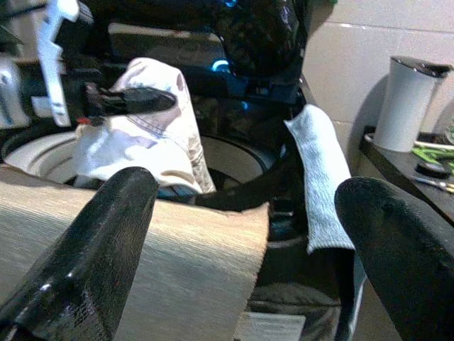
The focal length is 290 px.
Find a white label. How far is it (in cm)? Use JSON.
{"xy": [256, 326], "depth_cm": 23.2}
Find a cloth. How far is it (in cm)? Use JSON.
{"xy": [159, 142], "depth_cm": 34.2}
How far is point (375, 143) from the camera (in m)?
0.738
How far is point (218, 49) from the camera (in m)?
0.546
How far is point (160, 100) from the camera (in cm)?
33.0
